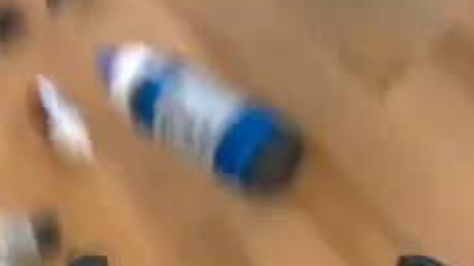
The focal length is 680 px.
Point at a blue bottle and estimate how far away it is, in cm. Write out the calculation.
Position in the image: (196, 116)
Edge pixels: (177, 149), (216, 78)
Apparent span = √((216 - 177)² + (149 - 78)²) = 81 px
Actual span ≈ 3.5 cm
Depth = focal length · actual span / apparent span = 680 · 3.5 / 81 = 29.4 cm
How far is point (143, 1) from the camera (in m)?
0.35
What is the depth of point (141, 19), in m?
0.35
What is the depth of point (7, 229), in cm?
35.6
